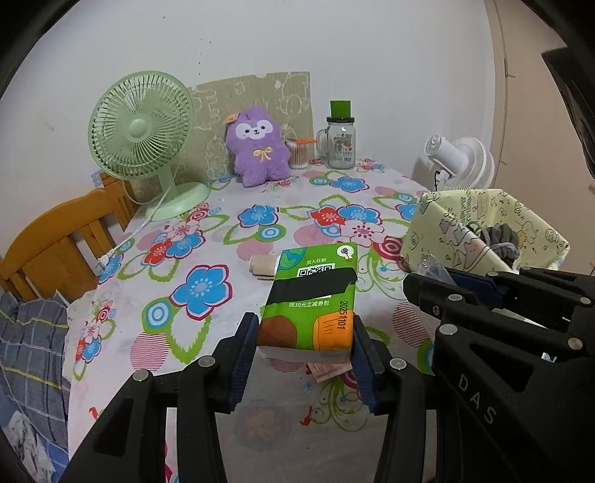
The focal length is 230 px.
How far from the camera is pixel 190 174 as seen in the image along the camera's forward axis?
0.564 m

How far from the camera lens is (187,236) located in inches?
14.44

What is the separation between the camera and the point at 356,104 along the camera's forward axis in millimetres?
588

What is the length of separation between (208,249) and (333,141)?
0.409m

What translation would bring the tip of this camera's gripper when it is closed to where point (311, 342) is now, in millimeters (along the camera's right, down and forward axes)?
(6, 5, -27)

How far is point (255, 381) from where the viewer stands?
0.582ft

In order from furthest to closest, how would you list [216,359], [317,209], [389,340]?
[317,209] > [389,340] > [216,359]

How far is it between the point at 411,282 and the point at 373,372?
0.072 meters

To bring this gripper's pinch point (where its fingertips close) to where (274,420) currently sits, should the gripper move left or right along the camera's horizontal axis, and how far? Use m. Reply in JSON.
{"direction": "left", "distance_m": 0.020}

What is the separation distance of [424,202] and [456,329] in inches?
7.12

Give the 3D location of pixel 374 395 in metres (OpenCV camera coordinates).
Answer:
(0.026, 0.047, 0.066)

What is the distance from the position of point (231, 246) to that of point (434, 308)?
0.291 meters

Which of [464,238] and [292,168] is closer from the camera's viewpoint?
[464,238]

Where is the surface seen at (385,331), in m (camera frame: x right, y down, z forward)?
(0.084, 0.070, 0.206)

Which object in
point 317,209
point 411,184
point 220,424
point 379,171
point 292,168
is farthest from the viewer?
point 292,168

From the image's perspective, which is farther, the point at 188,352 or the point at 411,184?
the point at 411,184

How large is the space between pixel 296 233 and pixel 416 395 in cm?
30.2

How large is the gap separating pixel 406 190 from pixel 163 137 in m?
0.505

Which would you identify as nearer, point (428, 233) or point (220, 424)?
point (220, 424)

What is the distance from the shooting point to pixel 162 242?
36.4cm

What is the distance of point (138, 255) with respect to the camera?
337 mm

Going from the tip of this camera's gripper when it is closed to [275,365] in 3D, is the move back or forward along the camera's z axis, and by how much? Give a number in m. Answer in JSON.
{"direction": "forward", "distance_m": 0.058}

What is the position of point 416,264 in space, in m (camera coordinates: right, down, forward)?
(0.136, 0.006, 0.243)

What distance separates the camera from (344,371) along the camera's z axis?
0.175 meters

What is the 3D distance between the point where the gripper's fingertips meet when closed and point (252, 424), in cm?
10.6

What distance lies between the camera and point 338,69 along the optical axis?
500 millimetres

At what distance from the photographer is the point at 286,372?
0.184m
